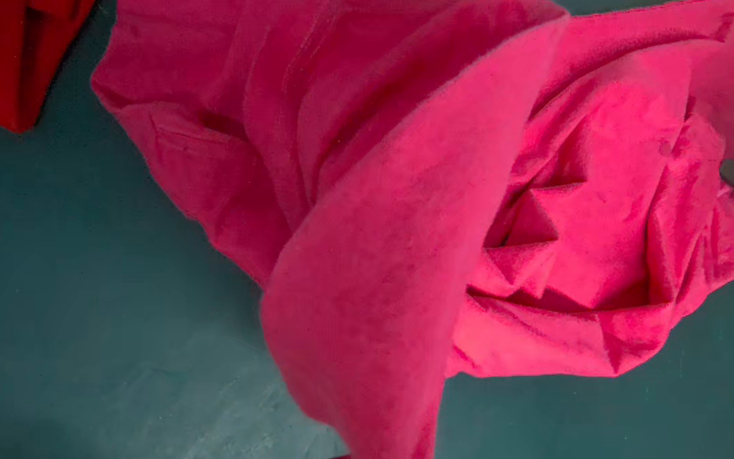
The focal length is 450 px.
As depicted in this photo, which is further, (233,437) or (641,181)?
(641,181)

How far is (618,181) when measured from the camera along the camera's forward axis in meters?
0.35

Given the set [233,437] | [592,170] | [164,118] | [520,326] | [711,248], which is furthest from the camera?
[711,248]

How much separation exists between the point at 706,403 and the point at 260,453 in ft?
1.26

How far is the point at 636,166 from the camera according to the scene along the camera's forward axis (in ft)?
1.18

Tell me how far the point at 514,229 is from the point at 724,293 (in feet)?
0.82

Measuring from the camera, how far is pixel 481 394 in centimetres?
30.3

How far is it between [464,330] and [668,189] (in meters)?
0.23

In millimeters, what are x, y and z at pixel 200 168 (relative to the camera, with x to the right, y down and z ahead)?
(-83, -28, 238)

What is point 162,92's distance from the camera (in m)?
0.25

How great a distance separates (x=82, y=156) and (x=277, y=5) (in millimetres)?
126

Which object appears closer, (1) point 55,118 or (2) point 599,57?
(1) point 55,118

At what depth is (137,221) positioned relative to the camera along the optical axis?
24.6cm

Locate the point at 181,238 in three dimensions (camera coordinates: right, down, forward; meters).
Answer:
(-0.098, 0.005, 0.251)

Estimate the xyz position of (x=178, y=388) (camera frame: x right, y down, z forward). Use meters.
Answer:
(-0.099, 0.080, 0.245)

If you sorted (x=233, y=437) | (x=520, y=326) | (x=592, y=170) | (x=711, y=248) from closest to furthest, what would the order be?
(x=233, y=437)
(x=520, y=326)
(x=592, y=170)
(x=711, y=248)

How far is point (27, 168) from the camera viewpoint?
0.763 feet

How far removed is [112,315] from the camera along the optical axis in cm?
23.8

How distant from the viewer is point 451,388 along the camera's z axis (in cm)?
29.6

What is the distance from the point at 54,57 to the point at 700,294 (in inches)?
18.03

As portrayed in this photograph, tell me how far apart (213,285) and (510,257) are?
17.4cm

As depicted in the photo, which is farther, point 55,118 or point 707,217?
point 707,217

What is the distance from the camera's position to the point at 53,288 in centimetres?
23.2
